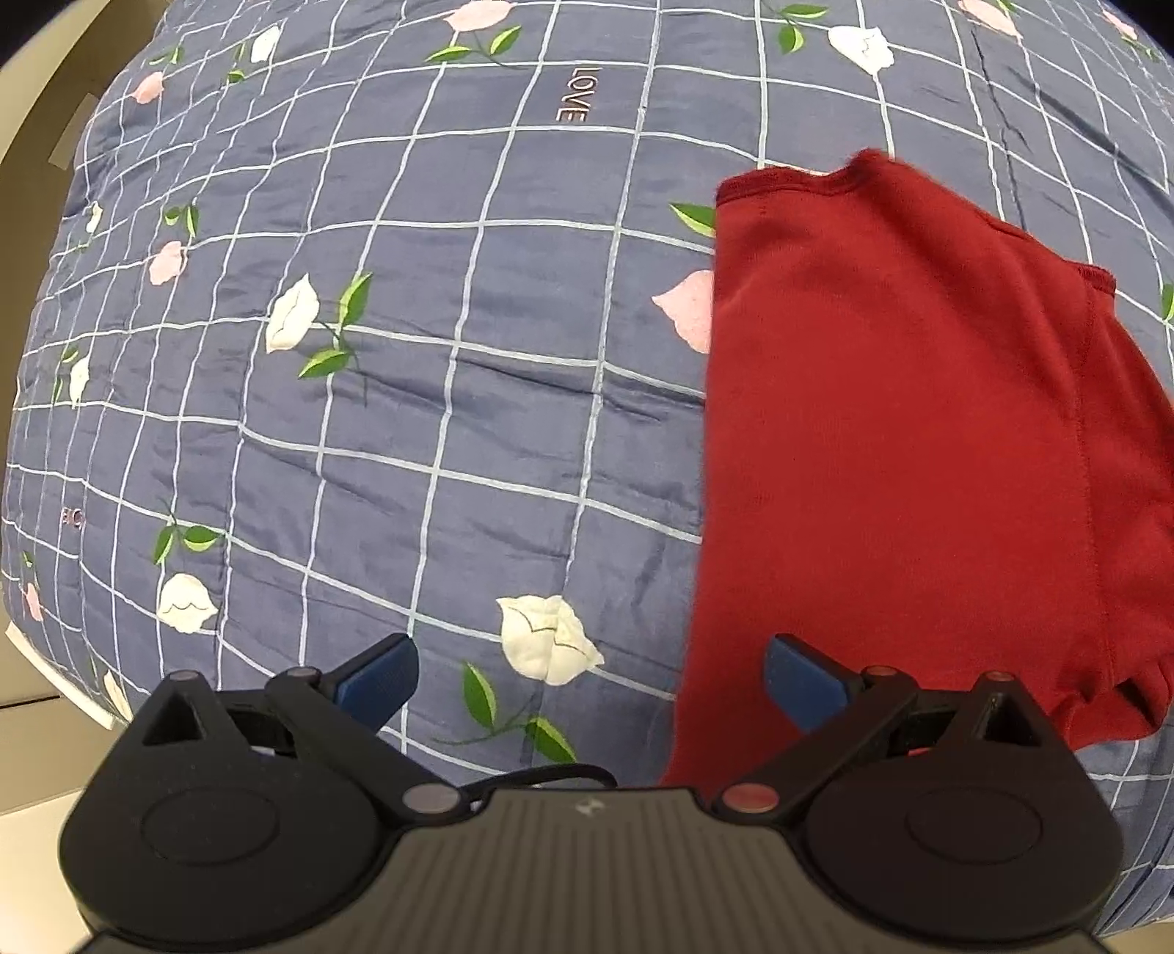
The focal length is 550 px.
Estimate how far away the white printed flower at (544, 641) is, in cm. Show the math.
Real span ≈ 4.5 cm
Opposite edges: (516, 597), (570, 681)
Span in pixels = sqrt((570 - 516)^2 + (681 - 597)^2) = 100 px
Distance from the camera = focal length * real span / span in pixels = 550 * 4.5 / 100 = 24.8 cm
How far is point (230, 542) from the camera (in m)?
0.275
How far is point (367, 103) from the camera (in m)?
0.277
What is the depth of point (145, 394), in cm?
30.1
